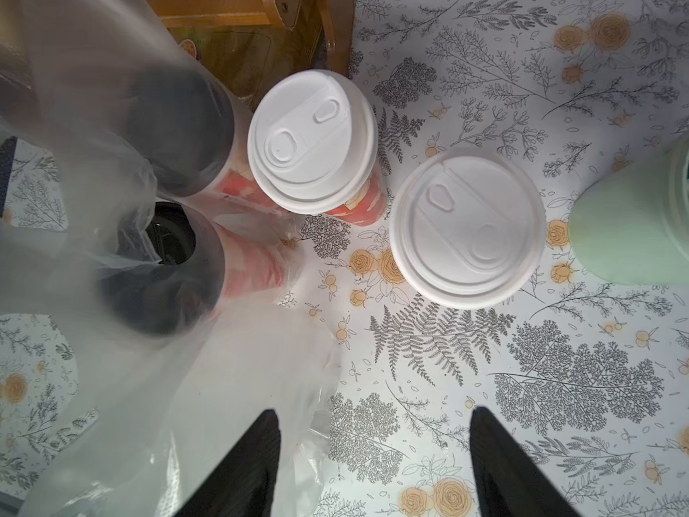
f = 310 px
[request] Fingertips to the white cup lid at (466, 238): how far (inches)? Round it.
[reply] It's 4 in.
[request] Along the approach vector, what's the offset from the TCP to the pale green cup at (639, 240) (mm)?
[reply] Around 143 mm forward.
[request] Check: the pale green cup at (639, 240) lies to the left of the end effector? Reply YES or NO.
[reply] NO
